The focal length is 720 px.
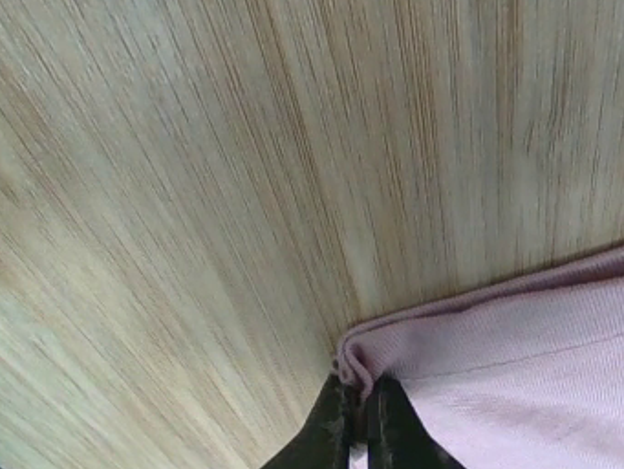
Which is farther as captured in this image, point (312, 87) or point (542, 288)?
point (542, 288)

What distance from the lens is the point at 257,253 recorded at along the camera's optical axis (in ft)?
0.38

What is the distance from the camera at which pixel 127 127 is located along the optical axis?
98 mm

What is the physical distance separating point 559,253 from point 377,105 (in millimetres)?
43

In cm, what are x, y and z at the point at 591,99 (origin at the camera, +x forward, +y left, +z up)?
(9.2, -3.6, 1.7)

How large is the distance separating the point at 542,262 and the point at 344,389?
45 millimetres

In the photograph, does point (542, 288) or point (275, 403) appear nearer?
point (542, 288)

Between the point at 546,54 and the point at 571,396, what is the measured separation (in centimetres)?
8.7

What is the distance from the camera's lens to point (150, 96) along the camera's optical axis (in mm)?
94

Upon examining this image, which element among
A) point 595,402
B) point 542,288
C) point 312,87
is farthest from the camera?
point 595,402

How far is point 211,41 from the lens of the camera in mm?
88

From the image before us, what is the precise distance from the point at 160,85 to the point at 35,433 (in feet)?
0.34

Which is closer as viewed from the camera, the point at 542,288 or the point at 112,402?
the point at 542,288

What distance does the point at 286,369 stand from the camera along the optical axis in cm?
14.3

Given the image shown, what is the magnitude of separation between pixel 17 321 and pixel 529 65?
9.7cm

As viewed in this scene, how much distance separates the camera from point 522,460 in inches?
6.72

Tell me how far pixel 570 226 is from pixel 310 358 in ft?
0.19

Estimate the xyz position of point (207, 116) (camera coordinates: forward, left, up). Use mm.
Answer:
(96, 13, 15)

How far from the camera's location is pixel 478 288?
122 millimetres

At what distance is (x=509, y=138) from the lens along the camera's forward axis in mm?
97

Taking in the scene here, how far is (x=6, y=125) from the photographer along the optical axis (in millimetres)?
98

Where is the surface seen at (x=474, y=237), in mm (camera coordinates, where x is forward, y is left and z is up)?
(112, -26, 0)

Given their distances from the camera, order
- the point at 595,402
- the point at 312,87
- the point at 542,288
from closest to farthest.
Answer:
the point at 312,87
the point at 542,288
the point at 595,402
